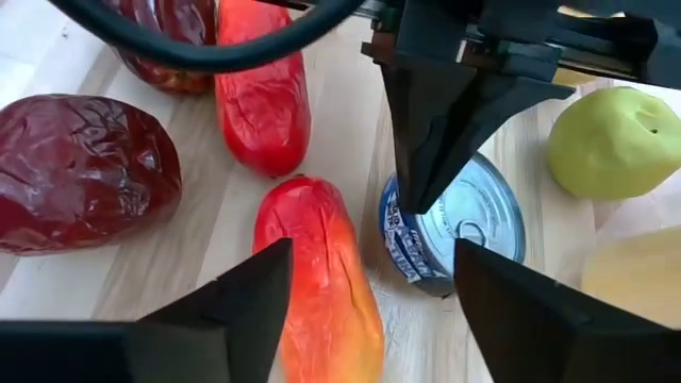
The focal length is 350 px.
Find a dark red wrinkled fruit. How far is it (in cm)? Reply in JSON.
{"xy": [86, 169], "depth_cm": 13.9}
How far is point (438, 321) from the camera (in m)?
0.209
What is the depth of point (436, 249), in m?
0.175
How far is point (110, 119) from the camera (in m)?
0.150
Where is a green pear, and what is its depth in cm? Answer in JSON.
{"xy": [611, 138], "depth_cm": 21.1}
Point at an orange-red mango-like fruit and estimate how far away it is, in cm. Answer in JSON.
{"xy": [318, 282], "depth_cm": 15.5}
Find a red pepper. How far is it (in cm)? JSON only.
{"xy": [261, 90], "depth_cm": 18.2}
